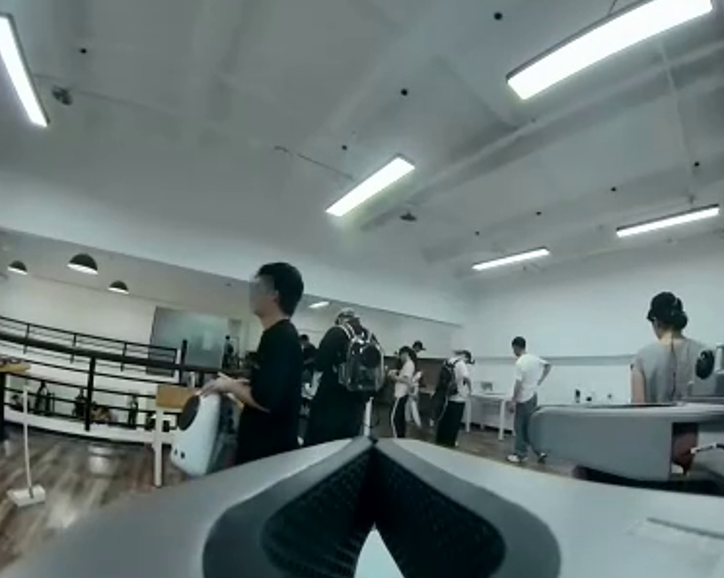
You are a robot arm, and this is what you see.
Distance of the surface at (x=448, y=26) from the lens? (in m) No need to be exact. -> 1.73 metres from the camera.
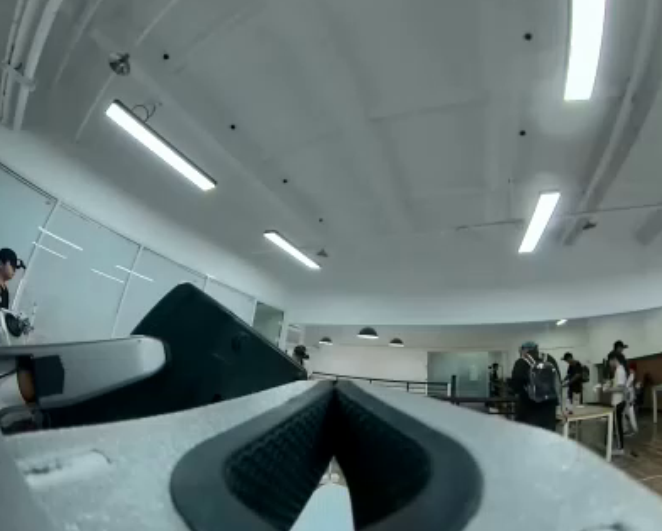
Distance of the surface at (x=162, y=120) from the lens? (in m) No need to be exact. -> 2.48 metres from the camera.
